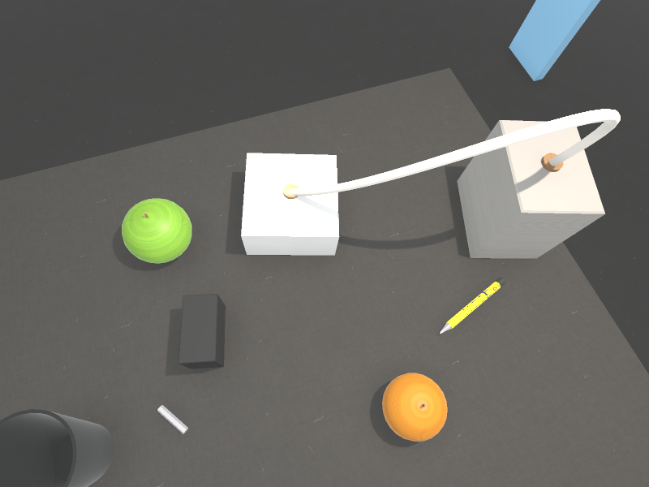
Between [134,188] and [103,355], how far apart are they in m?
0.231

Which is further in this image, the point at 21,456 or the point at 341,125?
the point at 341,125

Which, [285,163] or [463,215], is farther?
[463,215]

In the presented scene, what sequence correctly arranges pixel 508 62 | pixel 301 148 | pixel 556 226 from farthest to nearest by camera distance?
pixel 508 62
pixel 301 148
pixel 556 226

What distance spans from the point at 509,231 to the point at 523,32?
158.4cm

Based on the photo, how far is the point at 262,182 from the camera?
1.679 feet

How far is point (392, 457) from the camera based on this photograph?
18.00 inches

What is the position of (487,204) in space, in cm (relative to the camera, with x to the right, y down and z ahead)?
(20.9, -5.0, 51.0)

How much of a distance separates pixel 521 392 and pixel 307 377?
26.6cm

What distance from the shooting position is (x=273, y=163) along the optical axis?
0.524 metres

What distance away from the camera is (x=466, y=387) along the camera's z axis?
493mm

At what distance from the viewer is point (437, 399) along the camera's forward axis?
0.427 m

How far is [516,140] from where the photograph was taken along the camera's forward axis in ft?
1.048

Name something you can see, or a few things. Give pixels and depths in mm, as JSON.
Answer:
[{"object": "pen", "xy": [474, 304], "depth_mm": 525}, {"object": "box", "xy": [202, 331], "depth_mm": 442}]

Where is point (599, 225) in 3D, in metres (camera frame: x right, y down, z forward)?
(0.989, -0.066, 1.435)

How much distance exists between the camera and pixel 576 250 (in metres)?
1.388

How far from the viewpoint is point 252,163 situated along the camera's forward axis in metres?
0.522

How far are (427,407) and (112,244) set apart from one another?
442 millimetres
